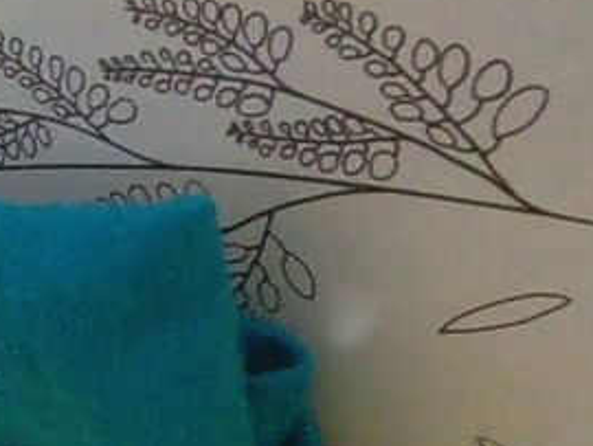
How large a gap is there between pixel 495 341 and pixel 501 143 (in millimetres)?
18

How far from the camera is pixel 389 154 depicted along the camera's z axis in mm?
71

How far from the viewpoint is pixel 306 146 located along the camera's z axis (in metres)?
0.073

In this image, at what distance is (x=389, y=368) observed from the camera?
8.1 centimetres

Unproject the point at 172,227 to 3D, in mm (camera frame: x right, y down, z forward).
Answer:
(-11, 0, 74)

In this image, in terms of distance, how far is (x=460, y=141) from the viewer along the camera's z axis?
0.069 metres

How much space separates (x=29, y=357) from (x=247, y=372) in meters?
0.023

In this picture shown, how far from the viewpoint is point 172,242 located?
0.241ft

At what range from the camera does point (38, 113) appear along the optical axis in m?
0.081

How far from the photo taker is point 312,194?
2.97 inches

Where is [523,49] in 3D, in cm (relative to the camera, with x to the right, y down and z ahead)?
(1.6, -1.2, 6.4)

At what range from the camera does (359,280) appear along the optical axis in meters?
0.078

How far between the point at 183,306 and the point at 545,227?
0.097ft

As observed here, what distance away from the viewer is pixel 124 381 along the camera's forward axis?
0.072 m

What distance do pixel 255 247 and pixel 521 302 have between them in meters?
0.023

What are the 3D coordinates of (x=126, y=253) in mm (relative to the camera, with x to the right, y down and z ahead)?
(-14, 3, 72)

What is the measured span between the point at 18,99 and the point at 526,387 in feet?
0.175
